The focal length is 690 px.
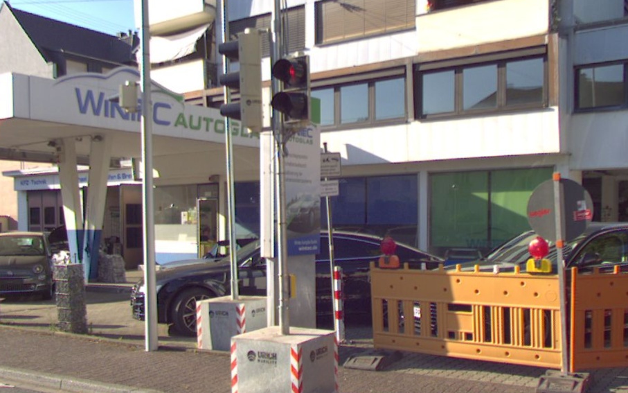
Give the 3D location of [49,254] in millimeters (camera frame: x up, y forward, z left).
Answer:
(-1330, 15892, 6211)

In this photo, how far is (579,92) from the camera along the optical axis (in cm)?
1730

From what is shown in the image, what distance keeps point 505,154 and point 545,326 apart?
428 inches

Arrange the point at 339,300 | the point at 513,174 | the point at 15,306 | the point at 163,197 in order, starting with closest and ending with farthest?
the point at 339,300
the point at 15,306
the point at 513,174
the point at 163,197

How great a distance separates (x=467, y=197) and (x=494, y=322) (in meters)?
11.7

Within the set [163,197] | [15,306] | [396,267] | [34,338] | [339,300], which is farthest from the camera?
[163,197]

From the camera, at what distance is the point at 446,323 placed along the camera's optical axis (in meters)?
8.05

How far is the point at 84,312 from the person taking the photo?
32.1 feet

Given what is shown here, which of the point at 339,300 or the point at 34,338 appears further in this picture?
the point at 34,338

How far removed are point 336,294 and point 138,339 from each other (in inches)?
118

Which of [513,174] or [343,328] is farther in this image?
[513,174]

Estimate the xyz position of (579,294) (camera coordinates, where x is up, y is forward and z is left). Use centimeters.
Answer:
(-92, 664, -252)

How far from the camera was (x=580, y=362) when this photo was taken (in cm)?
664

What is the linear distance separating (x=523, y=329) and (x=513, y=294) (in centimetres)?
103

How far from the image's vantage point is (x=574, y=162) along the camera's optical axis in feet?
55.6

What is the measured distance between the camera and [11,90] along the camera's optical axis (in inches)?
496

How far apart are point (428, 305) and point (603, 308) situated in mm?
1725

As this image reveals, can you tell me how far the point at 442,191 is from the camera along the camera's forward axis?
1887 cm

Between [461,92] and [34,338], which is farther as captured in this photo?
[461,92]

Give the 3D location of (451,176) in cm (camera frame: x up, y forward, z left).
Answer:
(50, 1875, -365)

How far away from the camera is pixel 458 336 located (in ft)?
23.9

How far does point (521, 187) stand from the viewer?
1765 cm

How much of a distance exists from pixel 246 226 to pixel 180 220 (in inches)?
187
